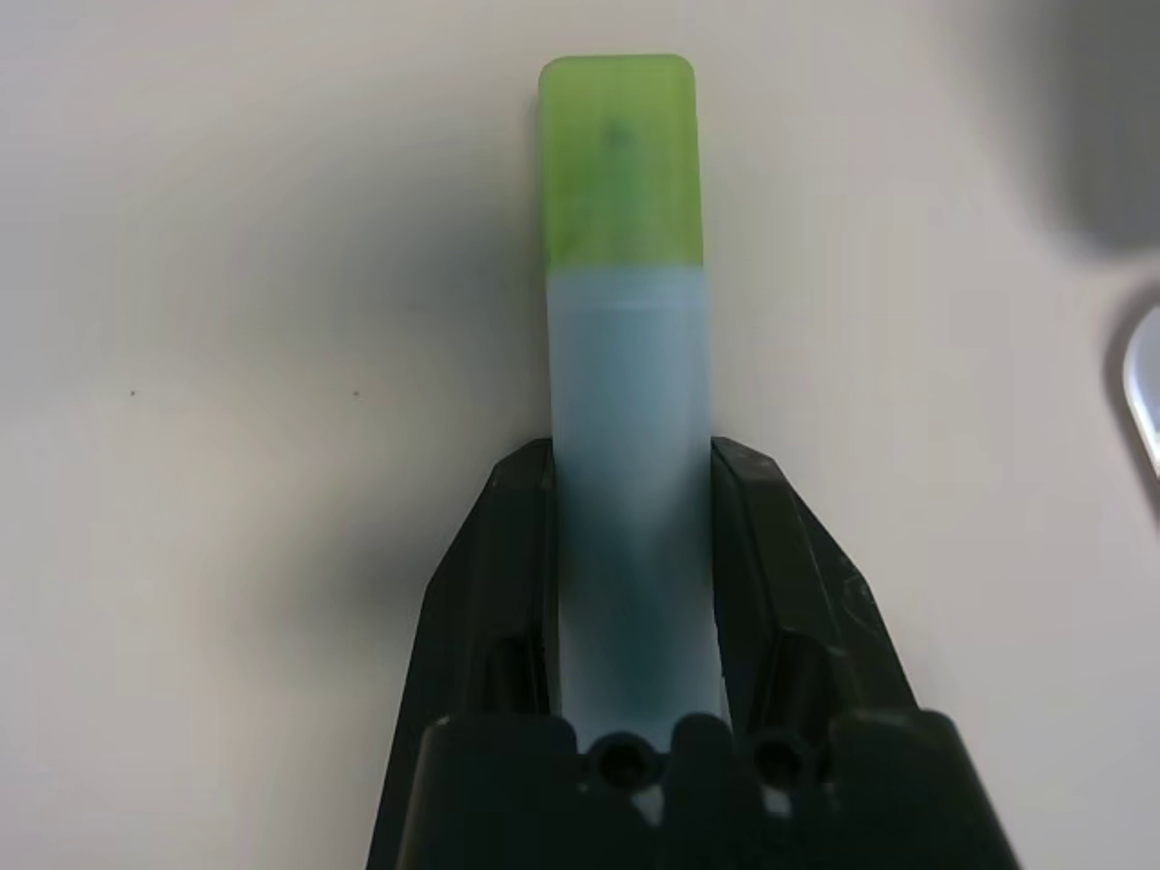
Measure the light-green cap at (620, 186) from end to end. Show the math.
True span ≈ 3.1 cm
Opposite edges: (616, 57), (623, 264)
Span in pixels = √((623 - 616)² + (264 - 57)²) = 207 px
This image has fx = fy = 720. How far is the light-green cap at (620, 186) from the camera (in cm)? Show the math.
Distance from the camera = focal length · true span / span in pixels = 720 · 3.1 / 207 = 10.8 cm
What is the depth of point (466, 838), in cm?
5.4
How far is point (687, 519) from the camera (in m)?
0.11
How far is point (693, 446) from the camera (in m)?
0.11
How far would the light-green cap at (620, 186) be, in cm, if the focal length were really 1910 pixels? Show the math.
Distance from the camera = focal length · true span / span in pixels = 1910 · 3.1 / 207 = 28.6 cm
